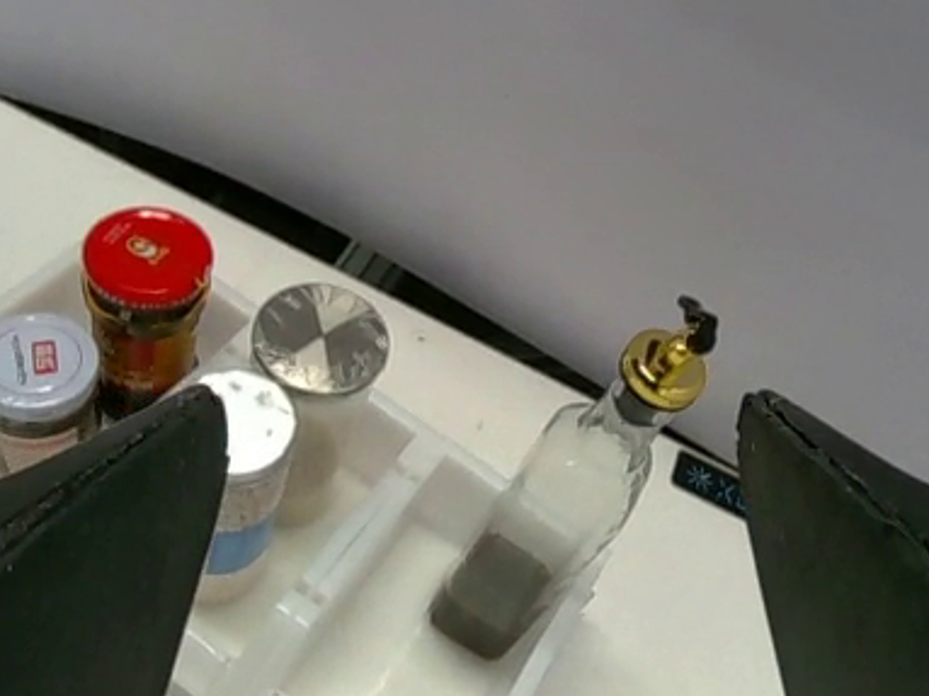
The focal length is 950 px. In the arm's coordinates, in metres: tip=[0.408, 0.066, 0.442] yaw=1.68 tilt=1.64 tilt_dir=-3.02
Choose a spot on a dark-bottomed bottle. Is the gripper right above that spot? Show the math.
Dark-bottomed bottle: pixel (568, 493)
Spot straight below the gripper: below the image
Gap right in the image ≈ 0.107 m
Gap up in the image ≈ 0.149 m
Image right, in the arm's axes = (cos(yaw), sin(yaw)) = (cos(1.68), sin(1.68)) = (-0.109, 0.994)
Image up, in the arm's axes = (-sin(yaw), cos(yaw)) = (-0.994, -0.109)
Move = gap right × image right + gap up × image up = 0.107 × (-0.109, 0.994) + 0.149 × (-0.994, -0.109) = (-0.160, 0.090) m
Goal = tip + move = (0.408, 0.066) + (-0.160, 0.090) = (0.248, 0.156) m
Distance to move = √((-0.160)² + 0.090²) = 0.184 m
Lined up (within 0.02 m)? 0.184 ≥ 0.02, so no
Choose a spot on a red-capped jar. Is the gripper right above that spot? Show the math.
Red-capped jar: pixel (146, 292)
Spot straight below the gripper: below the image
Gap right in the image ≈ -0.108 m
Gap up in the image ≈ 0.246 m
Image right, in the arm's axes = (cos(yaw), sin(yaw)) = (cos(1.68), sin(1.68)) = (-0.109, 0.994)
Image up, in the arm's axes = (-sin(yaw), cos(yaw)) = (-0.994, -0.109)
Move = gap right × image right + gap up × image up = -0.108 × (-0.109, 0.994) + 0.246 × (-0.994, -0.109) = (-0.233, -0.134) m
Goal = tip + move = (0.408, 0.066) + (-0.233, -0.134) = (0.175, -0.068) m
Distance to move = √((-0.233)² + (-0.134)²) = 0.269 m
Lined up (within 0.02 m)? 0.269 ≥ 0.02, so no
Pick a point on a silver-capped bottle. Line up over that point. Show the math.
Silver-capped bottle: pixel (321, 338)
Spot straight below the gripper: below the image
Gap right in the image ≈ -0.018 m
Gap up in the image ≈ 0.224 m
Image right, in the arm's axes = (cos(yaw), sin(yaw)) = (cos(1.68), sin(1.68)) = (-0.109, 0.994)
Image up, in the arm's axes = (-sin(yaw), cos(yaw)) = (-0.994, -0.109)
Move = gap right × image right + gap up × image up = -0.018 × (-0.109, 0.994) + 0.224 × (-0.994, -0.109) = (-0.221, -0.042) m
Goal = tip + move = (0.408, 0.066) + (-0.221, -0.042) = (0.187, 0.024) m
Distance to move = √((-0.221)² + (-0.042)²) = 0.225 m
Lined up to begin with (within 0.02 m)? 0.225 ≥ 0.02, so no
